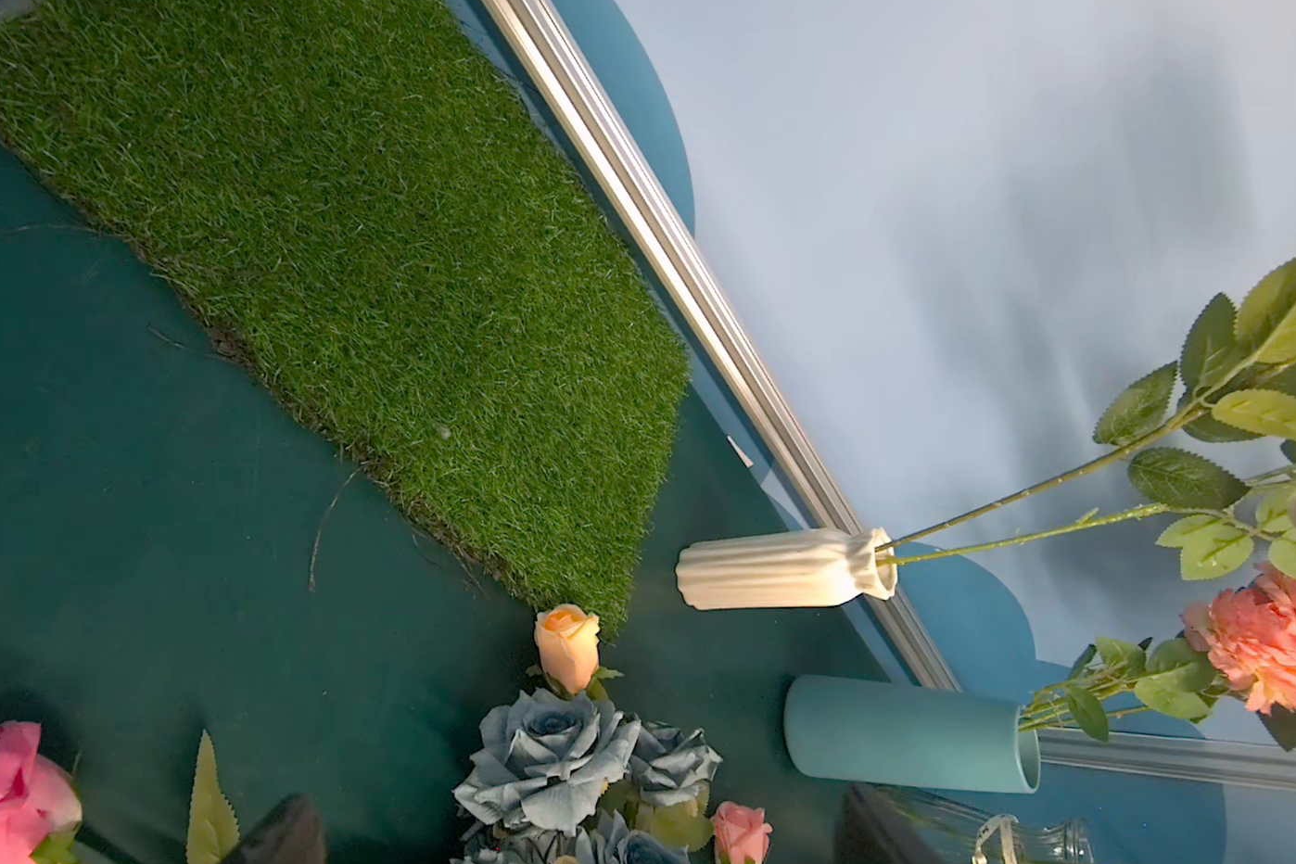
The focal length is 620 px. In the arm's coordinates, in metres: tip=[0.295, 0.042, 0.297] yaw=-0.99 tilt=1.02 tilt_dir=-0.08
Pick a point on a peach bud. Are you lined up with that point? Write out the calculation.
Peach bud: at (567, 648)
Where the gripper would land, going straight down: (150, 686)
Offset right in the picture ≈ 0.225 m
Offset up in the picture ≈ 0.010 m
Picture right, in the arm's axes = (cos(yaw), sin(yaw)) = (cos(-0.99), sin(-0.99)) = (0.549, -0.836)
Picture up, in the arm's axes = (-sin(yaw), cos(yaw)) = (0.836, 0.549)
Move = offset right × picture right + offset up × picture up = 0.225 × (0.549, -0.836) + 0.010 × (0.836, 0.549) = (0.132, -0.183) m
New position = tip + move = (0.295, 0.042) + (0.132, -0.183) = (0.427, -0.141) m
Length of the move = √(0.132² + (-0.183)²) = 0.226 m
Lined up (within 0.02 m)? 0.226 ≥ 0.02, so no
